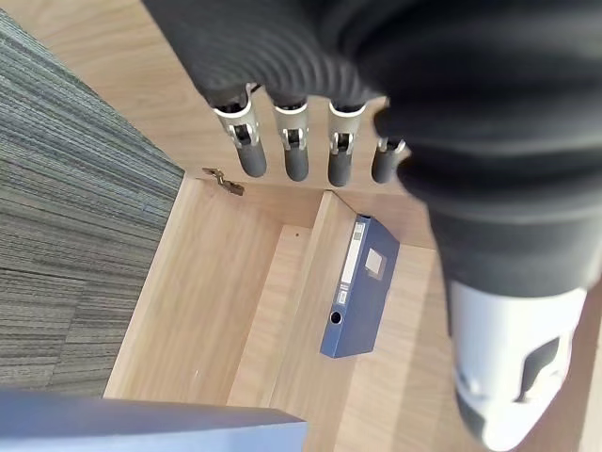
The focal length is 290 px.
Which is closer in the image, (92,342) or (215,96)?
(215,96)

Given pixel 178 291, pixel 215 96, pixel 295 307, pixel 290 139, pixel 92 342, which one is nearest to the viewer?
pixel 215 96

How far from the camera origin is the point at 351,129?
0.145 m

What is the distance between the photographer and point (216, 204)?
55.8 centimetres

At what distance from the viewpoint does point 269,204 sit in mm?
597

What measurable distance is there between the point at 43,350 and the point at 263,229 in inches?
20.04

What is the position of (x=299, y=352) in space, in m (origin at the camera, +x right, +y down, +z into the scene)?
(-0.009, 0.144, 0.389)

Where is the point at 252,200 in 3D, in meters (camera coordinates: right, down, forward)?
(-0.107, -0.086, 0.587)

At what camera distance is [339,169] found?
189 millimetres

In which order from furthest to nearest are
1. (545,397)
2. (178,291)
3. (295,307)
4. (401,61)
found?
(178,291)
(295,307)
(545,397)
(401,61)

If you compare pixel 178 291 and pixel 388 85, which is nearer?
pixel 388 85

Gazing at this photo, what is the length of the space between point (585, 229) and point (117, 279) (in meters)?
0.814

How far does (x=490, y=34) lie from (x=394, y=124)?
22 millimetres

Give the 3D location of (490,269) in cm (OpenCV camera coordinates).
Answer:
(3.8, 0.5, 6.1)

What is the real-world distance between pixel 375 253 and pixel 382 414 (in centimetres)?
29.9

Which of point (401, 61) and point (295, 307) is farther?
point (295, 307)

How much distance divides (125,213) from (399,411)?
2.287ft

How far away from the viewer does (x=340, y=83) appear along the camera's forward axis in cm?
7.6

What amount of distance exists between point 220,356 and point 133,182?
431mm

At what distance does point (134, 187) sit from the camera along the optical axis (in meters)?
0.676

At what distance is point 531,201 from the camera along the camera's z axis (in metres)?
0.050

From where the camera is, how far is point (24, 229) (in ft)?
1.724

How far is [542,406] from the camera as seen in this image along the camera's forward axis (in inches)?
2.99
